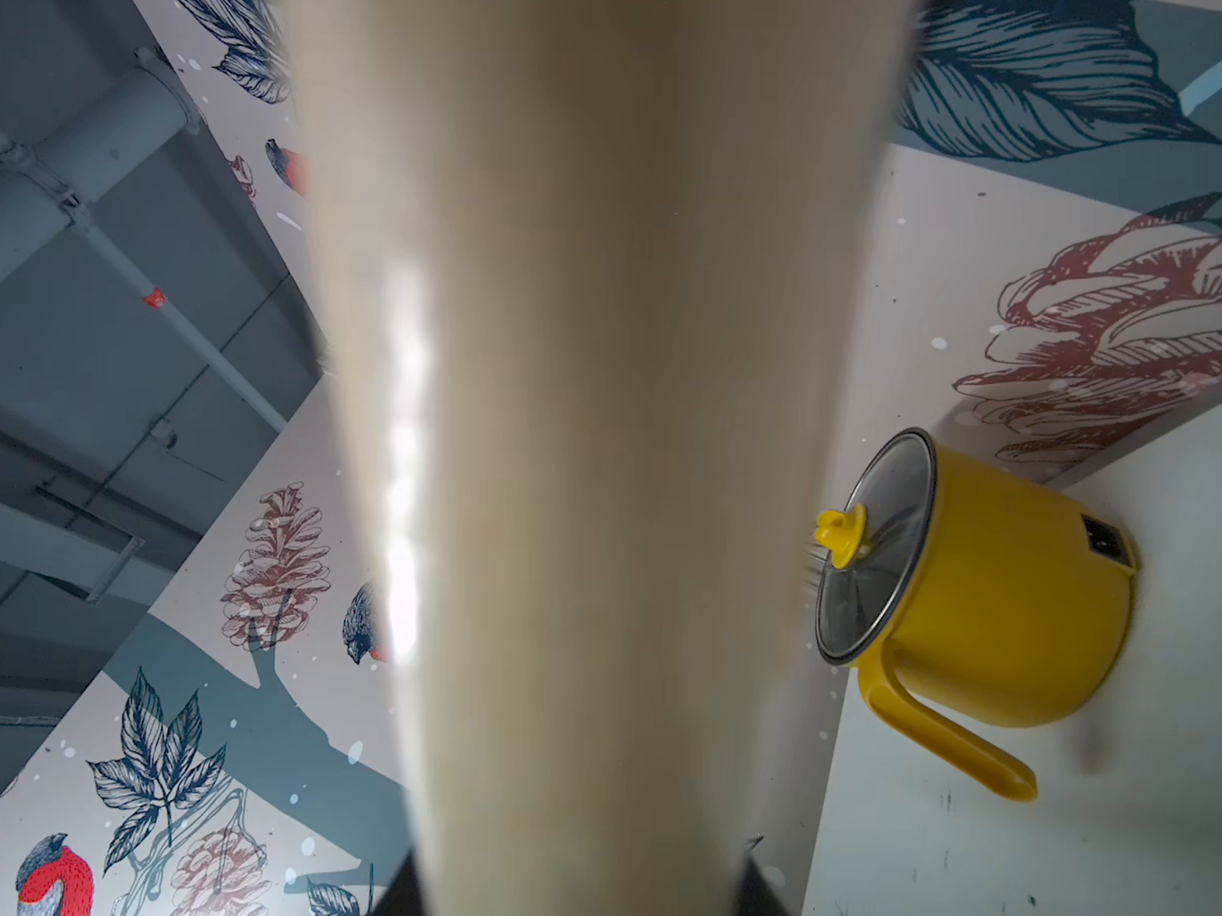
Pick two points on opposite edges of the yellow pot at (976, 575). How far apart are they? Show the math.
Actual size ≈ 17.1 cm
Edge pixels: (889, 724), (1029, 482)
Size in pixels = √((1029 - 889)² + (724 - 482)²) = 280 px
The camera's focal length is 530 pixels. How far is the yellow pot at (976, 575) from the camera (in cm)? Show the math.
Depth = focal length × actual size / size in pixels = 530 × 17.1 / 280 = 32.4 cm
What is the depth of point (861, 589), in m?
0.367
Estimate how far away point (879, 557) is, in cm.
35.9
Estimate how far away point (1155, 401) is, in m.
0.359
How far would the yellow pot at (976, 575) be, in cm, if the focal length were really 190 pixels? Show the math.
Depth = focal length × actual size / size in pixels = 190 × 17.1 / 280 = 11.6 cm
